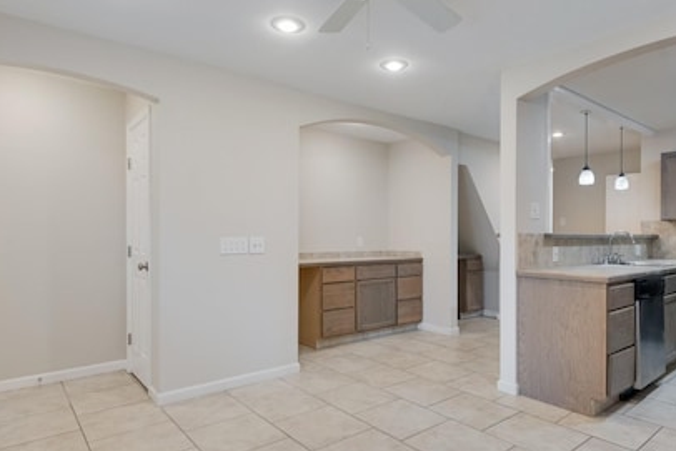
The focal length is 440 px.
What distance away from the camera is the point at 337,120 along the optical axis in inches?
165

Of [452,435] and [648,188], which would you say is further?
[648,188]

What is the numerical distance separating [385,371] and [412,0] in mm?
2967

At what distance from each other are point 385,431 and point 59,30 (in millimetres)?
3191

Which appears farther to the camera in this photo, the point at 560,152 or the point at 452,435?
the point at 560,152

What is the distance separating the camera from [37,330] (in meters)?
3.67

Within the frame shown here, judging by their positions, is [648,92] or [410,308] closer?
[648,92]

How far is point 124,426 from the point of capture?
9.41 ft

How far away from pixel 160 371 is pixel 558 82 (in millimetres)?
3494

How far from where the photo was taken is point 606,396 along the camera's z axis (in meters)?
2.71

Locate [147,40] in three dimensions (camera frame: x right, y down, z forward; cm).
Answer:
(-124, -121, 303)

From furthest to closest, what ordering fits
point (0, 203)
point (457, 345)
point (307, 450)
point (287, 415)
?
point (457, 345), point (0, 203), point (287, 415), point (307, 450)

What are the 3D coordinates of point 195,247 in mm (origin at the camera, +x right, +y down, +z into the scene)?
(-1046, 167, 3357)

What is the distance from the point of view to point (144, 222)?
3587mm

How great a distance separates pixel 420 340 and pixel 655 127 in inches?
147

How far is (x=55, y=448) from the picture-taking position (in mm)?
2594

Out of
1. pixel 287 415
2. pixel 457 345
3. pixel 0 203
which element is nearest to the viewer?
pixel 287 415

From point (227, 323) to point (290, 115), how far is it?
1815mm

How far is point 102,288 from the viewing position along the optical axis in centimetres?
397

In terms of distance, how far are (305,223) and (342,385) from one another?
226 cm

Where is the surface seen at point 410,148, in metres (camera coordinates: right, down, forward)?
(0.97, -0.99, 5.74)

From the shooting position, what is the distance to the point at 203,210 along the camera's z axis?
340 cm

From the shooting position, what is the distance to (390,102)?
13.9 feet
